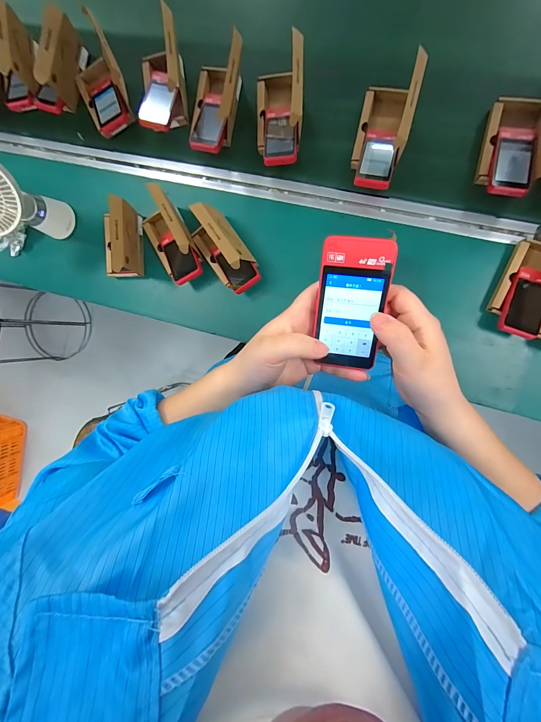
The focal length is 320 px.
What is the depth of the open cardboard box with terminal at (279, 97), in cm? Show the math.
Edges: (293, 27), (291, 165)
True size ≈ 26.2 cm
Apparent size = √((293 − 291)² + (165 − 27)²) = 138 px
Distance = focal length × true size / apparent size = 320 × 26.2 / 138 = 60.8 cm
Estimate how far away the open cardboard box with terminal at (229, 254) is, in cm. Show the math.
Edges: (190, 205), (250, 287)
True size ≈ 20.5 cm
Apparent size = √((250 − 190)² + (287 − 205)²) = 102 px
Distance = focal length × true size / apparent size = 320 × 20.5 / 102 = 64.3 cm
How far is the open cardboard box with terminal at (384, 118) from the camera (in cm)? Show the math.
Edges: (419, 46), (383, 190)
True size ≈ 26.9 cm
Apparent size = √((419 − 383)² + (190 − 46)²) = 148 px
Distance = focal length × true size / apparent size = 320 × 26.9 / 148 = 58.2 cm
